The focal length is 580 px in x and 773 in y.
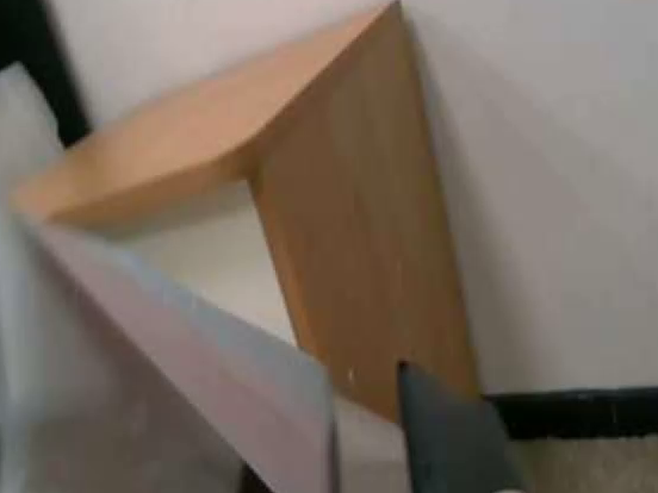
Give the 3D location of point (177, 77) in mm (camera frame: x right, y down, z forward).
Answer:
(-195, -161, 766)

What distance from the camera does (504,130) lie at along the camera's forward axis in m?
0.624

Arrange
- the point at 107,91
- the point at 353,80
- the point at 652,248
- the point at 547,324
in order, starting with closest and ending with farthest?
the point at 353,80 → the point at 652,248 → the point at 547,324 → the point at 107,91

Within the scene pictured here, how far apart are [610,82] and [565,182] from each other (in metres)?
0.088

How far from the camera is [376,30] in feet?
1.814

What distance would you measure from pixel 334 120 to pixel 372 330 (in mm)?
135

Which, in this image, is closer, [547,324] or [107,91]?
[547,324]

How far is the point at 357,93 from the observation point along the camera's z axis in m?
0.503

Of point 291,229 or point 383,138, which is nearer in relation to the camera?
point 291,229

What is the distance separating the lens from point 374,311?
500 mm

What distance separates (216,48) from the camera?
0.730 m

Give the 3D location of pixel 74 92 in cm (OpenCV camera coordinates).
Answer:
(-35.6, -16.1, 83.1)

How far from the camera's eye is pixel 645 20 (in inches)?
21.09

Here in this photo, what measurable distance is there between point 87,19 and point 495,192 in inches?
21.81

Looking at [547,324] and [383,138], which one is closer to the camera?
[383,138]

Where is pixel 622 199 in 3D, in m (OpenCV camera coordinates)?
(0.303, -0.036, 0.599)

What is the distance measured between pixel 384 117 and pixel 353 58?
2.45 inches

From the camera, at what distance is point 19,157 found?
2.398 ft

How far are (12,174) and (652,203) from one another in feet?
2.378

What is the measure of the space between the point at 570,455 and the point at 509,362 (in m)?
0.117

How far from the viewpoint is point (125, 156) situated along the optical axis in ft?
1.604

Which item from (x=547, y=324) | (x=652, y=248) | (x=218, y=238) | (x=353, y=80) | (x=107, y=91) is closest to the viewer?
(x=218, y=238)

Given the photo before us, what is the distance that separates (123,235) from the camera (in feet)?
1.348
